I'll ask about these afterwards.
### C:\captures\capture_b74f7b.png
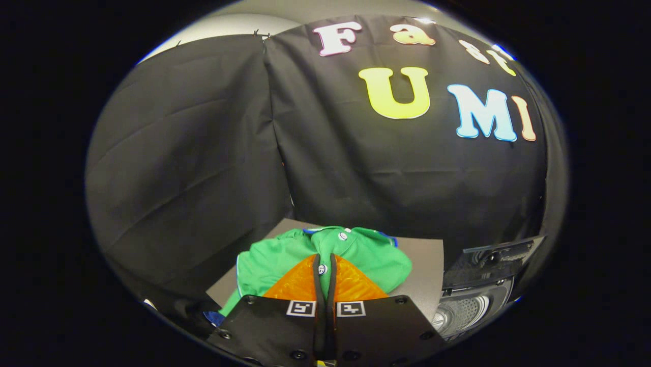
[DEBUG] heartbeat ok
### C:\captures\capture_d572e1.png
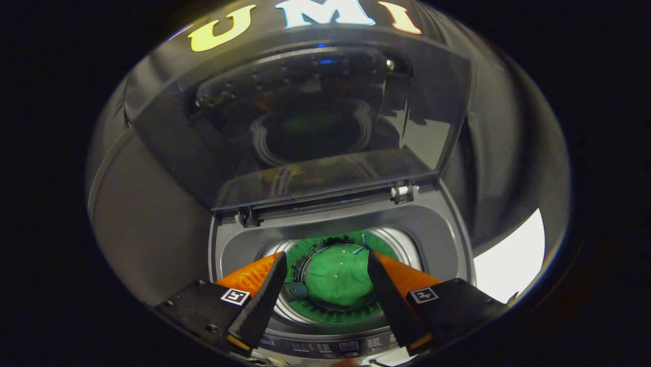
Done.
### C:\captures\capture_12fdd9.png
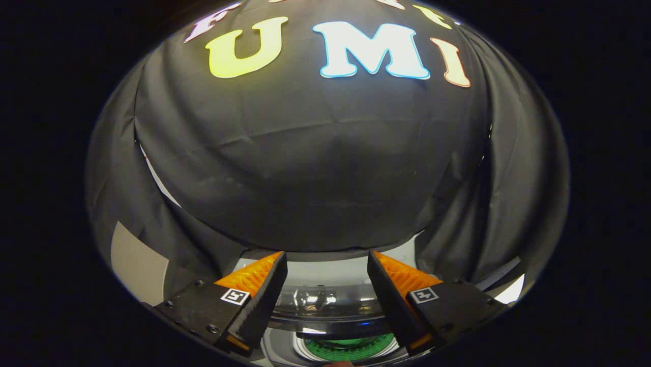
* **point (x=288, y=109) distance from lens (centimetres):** 47.0
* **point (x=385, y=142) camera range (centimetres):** 53.1
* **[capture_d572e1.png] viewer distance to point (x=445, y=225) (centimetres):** 19.1
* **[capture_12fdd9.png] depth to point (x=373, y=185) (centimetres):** 64.9
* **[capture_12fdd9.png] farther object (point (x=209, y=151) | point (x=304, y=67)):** point (x=209, y=151)
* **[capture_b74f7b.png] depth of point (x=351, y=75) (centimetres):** 60.4
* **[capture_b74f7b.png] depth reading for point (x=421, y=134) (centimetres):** 64.2
